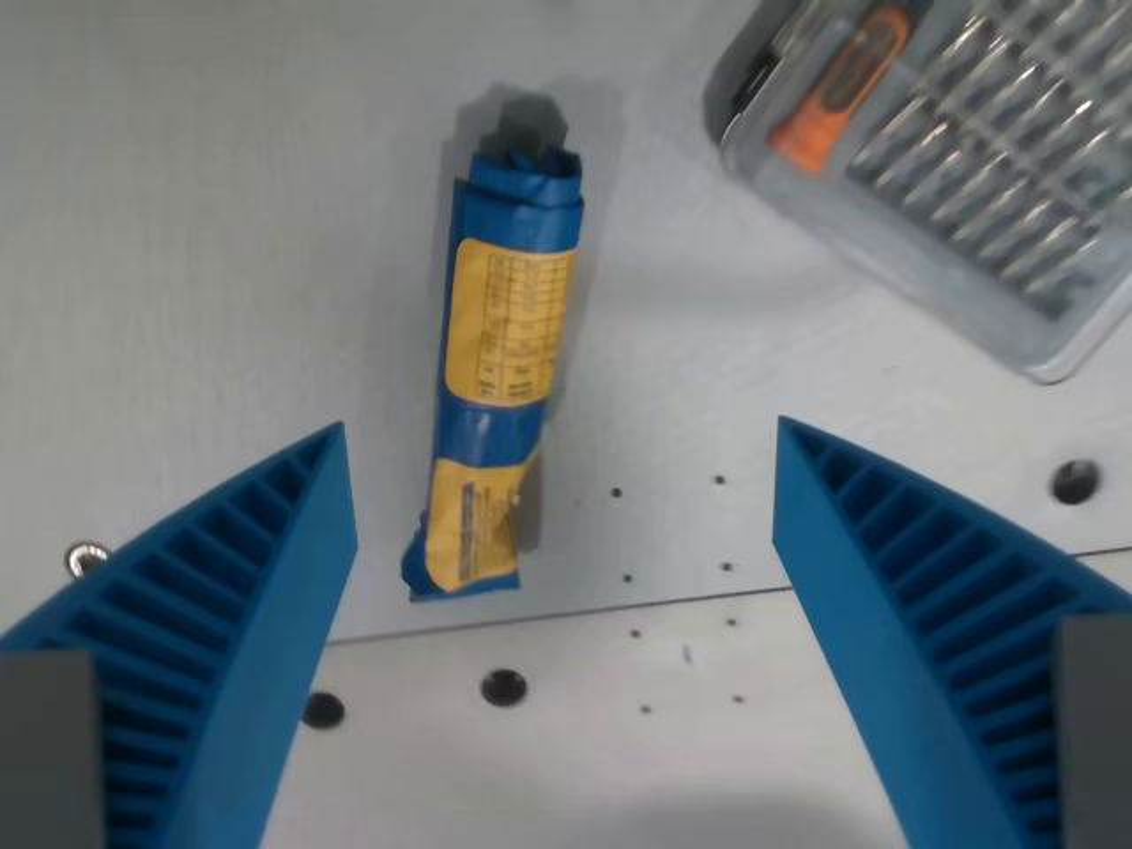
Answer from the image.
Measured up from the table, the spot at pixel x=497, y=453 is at 3 centimetres.
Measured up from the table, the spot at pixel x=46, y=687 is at 25 centimetres.
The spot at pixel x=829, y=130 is 2 centimetres above the table.
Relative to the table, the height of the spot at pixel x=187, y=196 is 0 centimetres.
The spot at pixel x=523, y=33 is 0 centimetres above the table.
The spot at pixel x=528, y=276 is 3 centimetres above the table.
